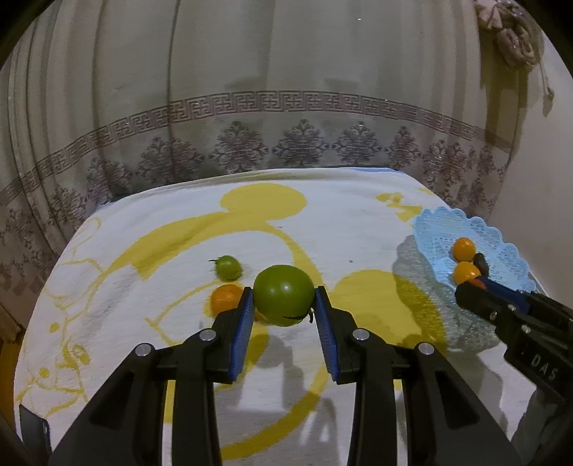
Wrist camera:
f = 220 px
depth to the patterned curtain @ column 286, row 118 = 17.7 in
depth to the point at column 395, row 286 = 9.5 in
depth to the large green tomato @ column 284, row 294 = 4.3 in
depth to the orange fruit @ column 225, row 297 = 7.7 in
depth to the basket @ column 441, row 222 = 10.9 in
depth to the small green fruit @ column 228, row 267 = 9.7 in
